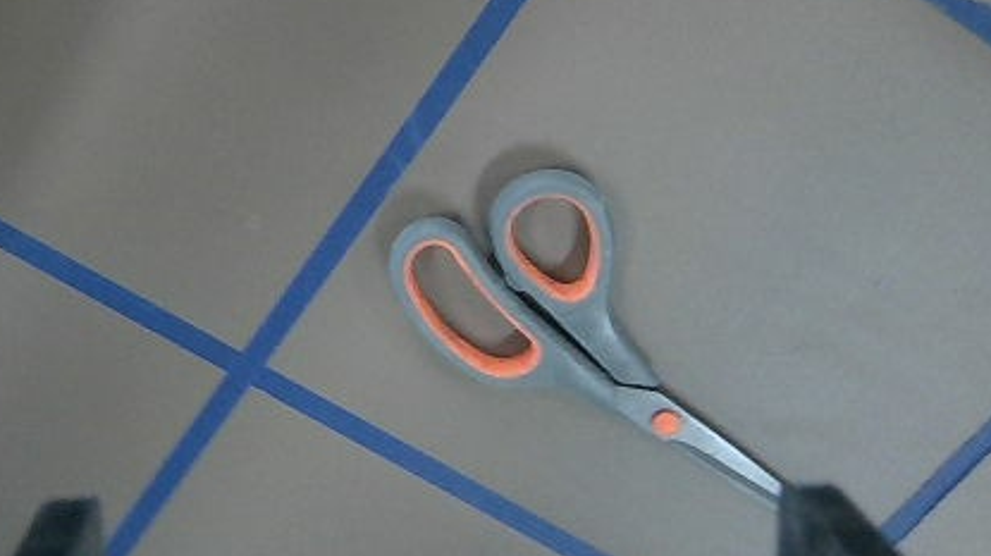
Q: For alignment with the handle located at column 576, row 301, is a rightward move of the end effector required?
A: Yes.
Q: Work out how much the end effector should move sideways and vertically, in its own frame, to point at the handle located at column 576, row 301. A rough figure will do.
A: 2 inches right / 1 inch down.
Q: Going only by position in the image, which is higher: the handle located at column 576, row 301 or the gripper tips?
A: In the image, the handle located at column 576, row 301 appears higher than the gripper tips.
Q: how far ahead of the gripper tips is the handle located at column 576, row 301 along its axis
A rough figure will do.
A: 8 inches.
